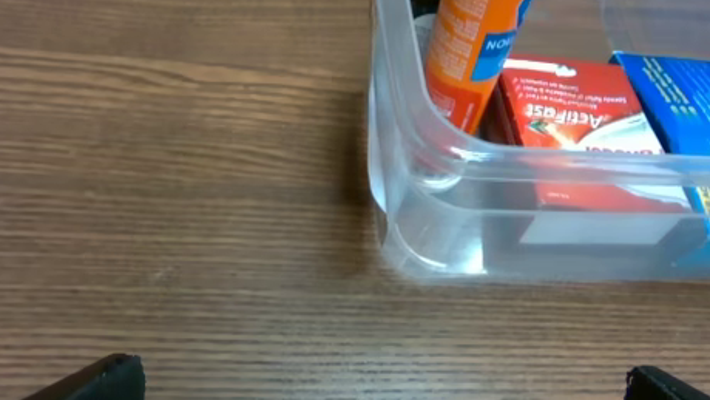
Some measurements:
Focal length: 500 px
The nearer to the camera, of pixel column 531, row 363 and the bottle near column 488, row 5, is the bottle near column 488, row 5.
distance from pixel column 593, row 110 to the bottle near column 488, row 5 is roughly 0.096 m
In the depth comparison of pixel column 545, row 198 and pixel column 579, row 42, the closer one is pixel column 545, row 198.
For pixel column 564, row 389 versus pixel column 593, row 110, the deeper object is pixel column 593, row 110.
Along the camera's viewing axis, pixel column 28, row 144 is 0.219 m out.
Pixel column 423, row 190 appears at a camera distance of 0.145 m.
The straight-line distance between pixel column 28, row 144 and pixel column 531, row 363 is 0.227 m.
